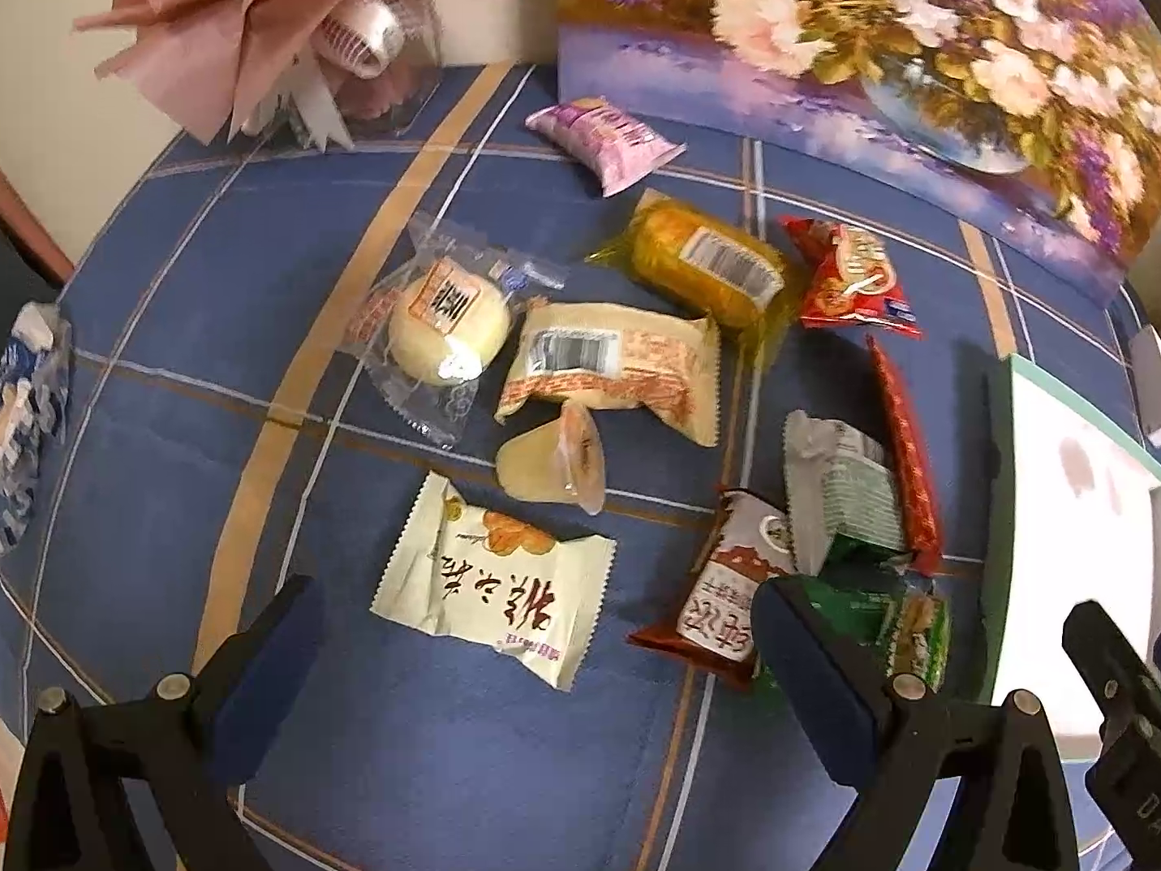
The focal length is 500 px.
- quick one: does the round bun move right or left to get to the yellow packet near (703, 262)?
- Right
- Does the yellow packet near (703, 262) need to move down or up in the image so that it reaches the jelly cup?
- Down
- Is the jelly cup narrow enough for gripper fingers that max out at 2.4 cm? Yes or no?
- No
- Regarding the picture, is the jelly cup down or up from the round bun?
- Down
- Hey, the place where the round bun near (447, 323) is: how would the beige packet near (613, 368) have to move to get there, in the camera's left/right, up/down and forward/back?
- Left: 6.8 cm; up: 2.1 cm; forward: 1.4 cm
